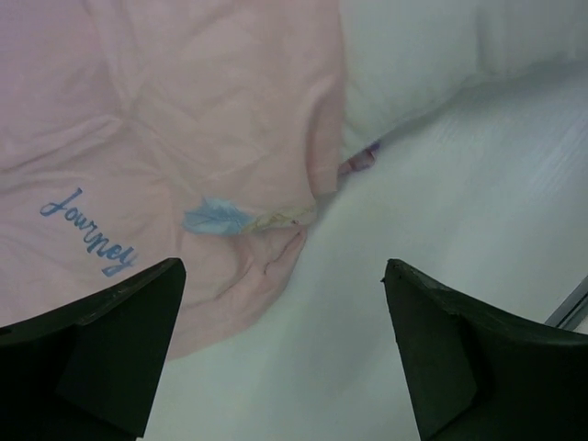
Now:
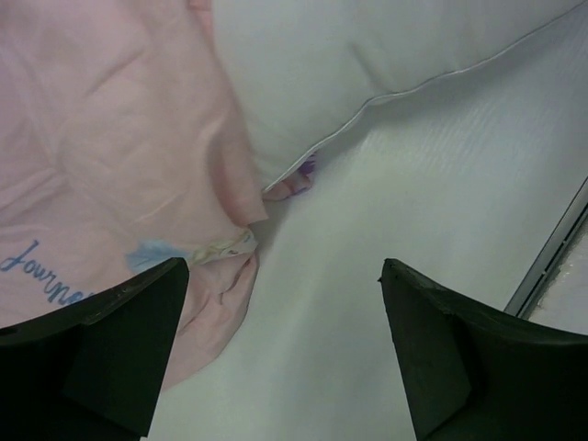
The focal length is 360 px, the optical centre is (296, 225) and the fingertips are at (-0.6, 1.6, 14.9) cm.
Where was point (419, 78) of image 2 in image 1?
[530, 60]
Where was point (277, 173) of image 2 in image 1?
[356, 145]
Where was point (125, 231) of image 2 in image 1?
[190, 187]
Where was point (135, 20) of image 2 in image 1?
out of view
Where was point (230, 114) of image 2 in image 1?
[340, 75]
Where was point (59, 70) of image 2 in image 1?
[156, 6]
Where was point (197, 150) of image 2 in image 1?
[300, 109]
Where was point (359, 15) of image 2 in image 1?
out of view
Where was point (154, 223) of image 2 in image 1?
[226, 183]
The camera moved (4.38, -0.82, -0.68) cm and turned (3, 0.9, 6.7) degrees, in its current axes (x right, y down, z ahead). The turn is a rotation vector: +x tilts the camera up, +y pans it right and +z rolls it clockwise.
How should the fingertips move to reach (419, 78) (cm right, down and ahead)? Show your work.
Same point in image 1: (530, 60)
Lens distortion: small
Corrected for the turn = (530, 60) rotated by (-3, -0.9, -6.7) degrees = (498, 59)
Disparity in x = 498 - 419 = 79 px
Pixels from centre = 498 - 296 = 202 px
Depth = (focal length * move right - pixels from centre * move ahead) / disparity = (360 * 4.38 - 202 * (-0.68)) / 79 = (1576.8 - (-137.36)) / 79 = 1714.16 / 79 = 21.7 cm
Right of the camera = (x - centre x) * depth / focal length = (419 - 296) * 21.7 / 360 = 7.4 cm
Down from the camera = (y - centre y) * depth / focal length = (78 - 225) * 21.7 / 360 = -8.9 cm
Offset = (right, down, depth) - fingertips = (7.4, -8.9, 21.7) - (-0.6, 1.6, 14.9) = (8.0, -10.5, 6.8) cm
If I closed now, would that point be between the fingertips? no
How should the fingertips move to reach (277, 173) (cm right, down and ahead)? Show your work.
Same point in image 1: (356, 145)
Lens distortion: small
Corrected for the turn = (356, 145) rotated by (-3, -0.9, -6.7) degrees = (341, 159)
Disparity in x = 341 - 277 = 64 px
Pixels from centre = 341 - 296 = 45 px
Depth = (focal length * move right - pixels from centre * move ahead) / disparity = (360 * 4.38 - 45 * (-0.68)) / 64 = (1576.8 - (-30.6)) / 64 = 1607.4 / 64 = 25.1 cm
Right of the camera = (x - centre x) * depth / focal length = (277 - 296) * 25.1 / 360 = -1.3 cm
Down from the camera = (y - centre y) * depth / focal length = (173 - 225) * 25.1 / 360 = -3.6 cm
Offset = (right, down, depth) - fingertips = (-1.3, -3.6, 25.1) - (-0.6, 1.6, 14.9) = (-0.7, -5.2, 10.2) cm
If I closed now, would that point be between the fingertips? no
